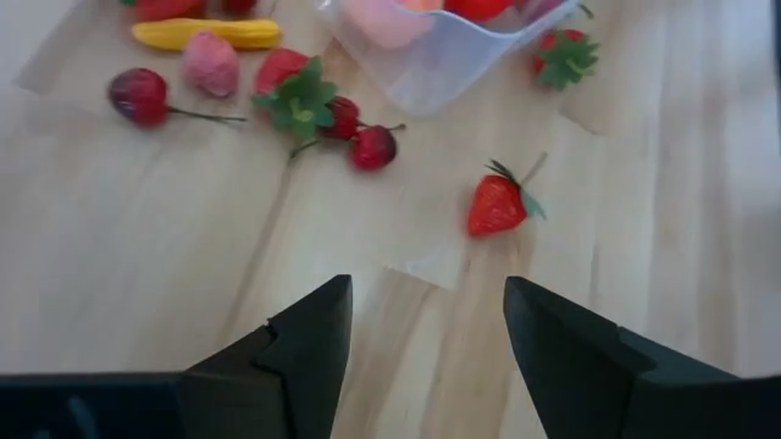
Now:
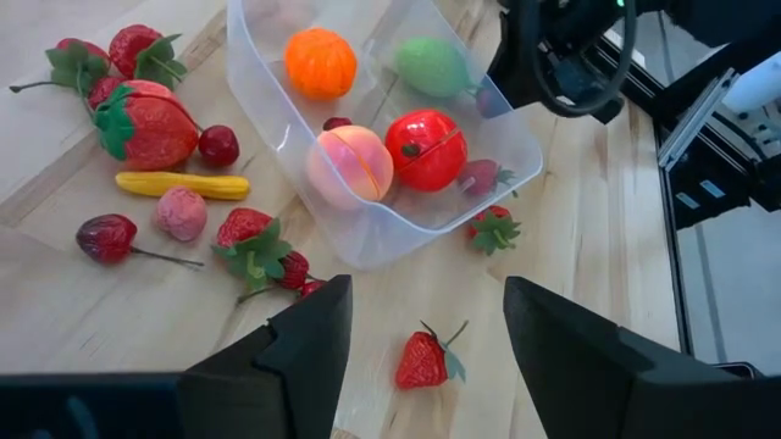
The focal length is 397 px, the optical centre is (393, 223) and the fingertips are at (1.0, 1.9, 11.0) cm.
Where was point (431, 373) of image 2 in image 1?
[507, 214]
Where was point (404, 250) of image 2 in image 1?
[466, 83]
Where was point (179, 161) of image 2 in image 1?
[198, 4]
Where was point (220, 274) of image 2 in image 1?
[265, 129]
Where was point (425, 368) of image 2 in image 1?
[499, 210]
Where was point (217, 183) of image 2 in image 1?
[244, 27]
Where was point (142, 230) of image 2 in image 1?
[174, 87]
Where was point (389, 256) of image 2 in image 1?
[448, 96]
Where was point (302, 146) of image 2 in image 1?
out of view
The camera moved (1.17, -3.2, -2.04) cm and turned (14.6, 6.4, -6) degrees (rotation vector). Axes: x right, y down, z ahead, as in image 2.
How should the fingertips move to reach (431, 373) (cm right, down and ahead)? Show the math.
Match in image 1: (507, 214)
Lens distortion: small
Corrected for the turn = (507, 214) rotated by (-14.6, -6.4, 6) degrees = (458, 326)
Parallax in y = 326 - 373 = -47 px
Pixels from centre = 326 - 223 = 103 px
Depth = (focal length * move down - pixels from centre * move ahead) / parallax = (397 * (-3.2) - 103 * (-2.04)) / (-47) = (-1270.4 - (-210.12)) / (-47) = -1060.28 / (-47) = 22.6 cm
Right of the camera = (x - centre x) * depth / focal length = (431 - 393) * 22.6 / 397 = 2.2 cm
Down from the camera = (y - centre y) * depth / focal length = (373 - 223) * 22.6 / 397 = 8.5 cm
From the fingertips = (right, down, depth) - fingertips = (2.2, 8.5, 22.6) - (1.0, 1.9, 11.0) = (1.2, 6.6, 11.6) cm
Between the fingers? no
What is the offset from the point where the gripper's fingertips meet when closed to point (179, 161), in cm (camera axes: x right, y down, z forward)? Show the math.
Match in image 1: (198, 4)
Lens distortion: small
Corrected for the turn = (198, 4) rotated by (-14.6, -6.4, 6) degrees = (183, 94)
Parallax in y = 94 - 161 = -67 px
Pixels from centre = 94 - 223 = -129 px
Depth = (focal length * move down - pixels from centre * move ahead) / parallax = (397 * (-3.2) - (-129) * (-2.04)) / (-67) = (-1270.4 - 263.16) / (-67) = -1533.56 / (-67) = 22.9 cm
Right of the camera = (x - centre x) * depth / focal length = (179 - 393) * 22.9 / 397 = -12.3 cm
Down from the camera = (y - centre y) * depth / focal length = (161 - 223) * 22.9 / 397 = -3.6 cm
From the fingertips = (right, down, depth) - fingertips = (-12.3, -3.6, 22.9) - (1.0, 1.9, 11.0) = (-13.3, -5.5, 11.9) cm
Between the fingers? no
